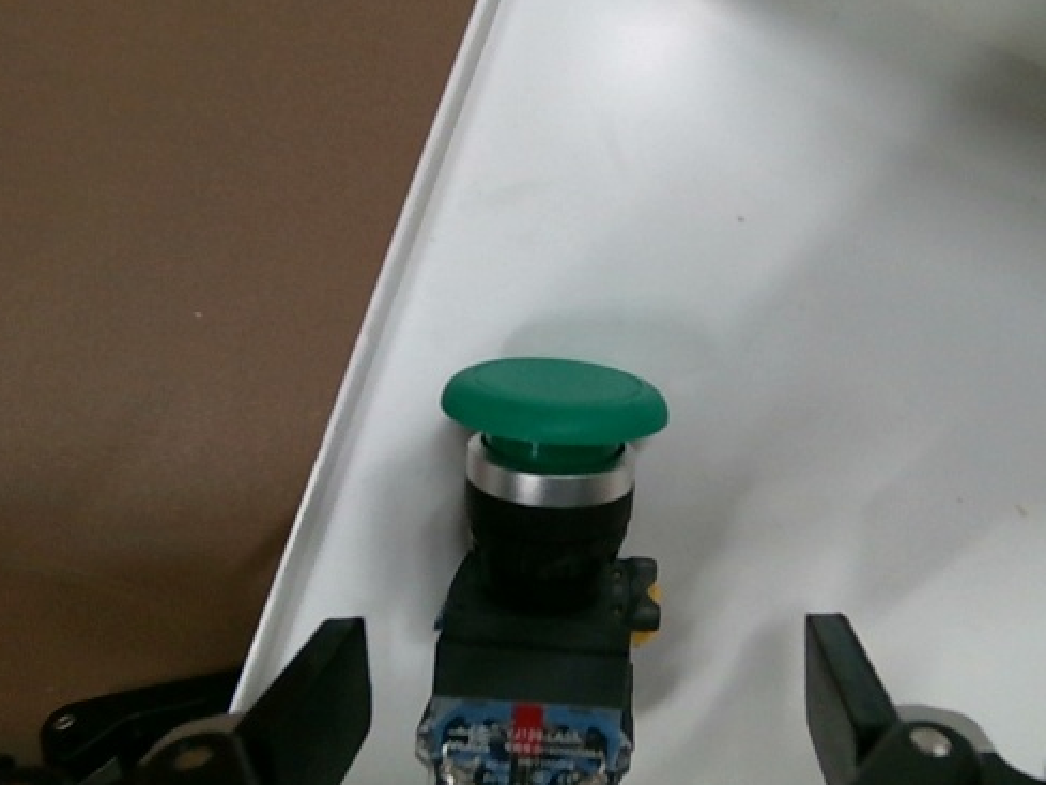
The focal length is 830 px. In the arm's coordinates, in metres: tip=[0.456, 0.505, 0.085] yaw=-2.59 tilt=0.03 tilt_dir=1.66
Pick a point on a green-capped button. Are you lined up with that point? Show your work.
Green-capped button: pixel (548, 527)
Spot straight below the gripper: (585, 638)
Offset right in the image ≈ -0.008 m
Offset up in the image ≈ 0.020 m
Image right, in the arm's axes = (cos(yaw), sin(yaw)) = (cos(-2.59), sin(-2.59)) = (-0.852, -0.524)
Image up, in the arm's axes = (-sin(yaw), cos(yaw)) = (0.524, -0.852)
Move = offset right · image right + offset up · image up = -0.008 · (-0.852, -0.524) + 0.020 · (0.524, -0.852) = (0.017, -0.013) m
Goal = tip + move = (0.456, 0.505) + (0.017, -0.013) = (0.473, 0.492) m
Distance to move = √(0.017² + (-0.013)²) = 0.021 m
Lined up (within 0.02 m)? 0.021 ≥ 0.02, so no
